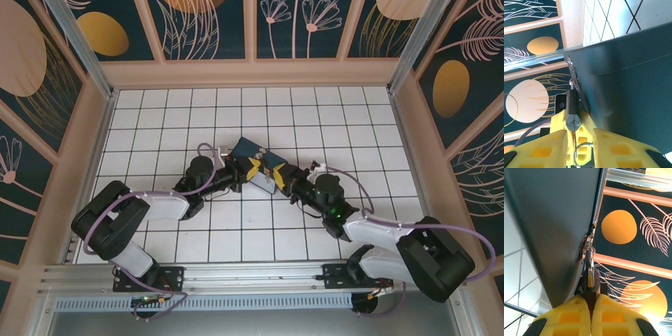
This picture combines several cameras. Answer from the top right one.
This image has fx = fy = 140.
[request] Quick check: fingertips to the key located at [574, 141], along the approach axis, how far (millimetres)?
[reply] 32 mm more.
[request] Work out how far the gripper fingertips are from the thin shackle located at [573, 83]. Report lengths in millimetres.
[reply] 66 mm from the fingertips.
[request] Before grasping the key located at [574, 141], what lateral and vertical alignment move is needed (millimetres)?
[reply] Approximately 4 mm left and 42 mm down.
